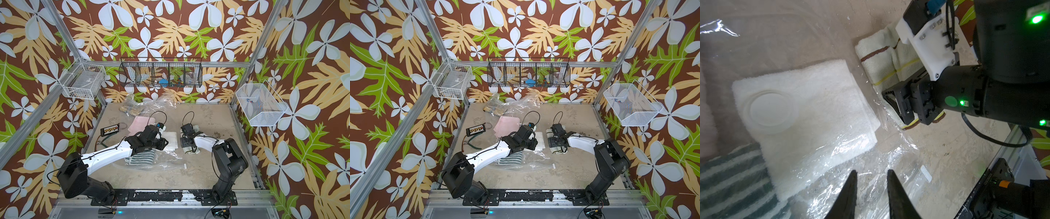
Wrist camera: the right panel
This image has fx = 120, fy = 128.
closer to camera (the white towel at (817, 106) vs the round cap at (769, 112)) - The round cap
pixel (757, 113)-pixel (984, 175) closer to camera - Pixel (757, 113)
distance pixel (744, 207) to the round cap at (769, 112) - 8 cm
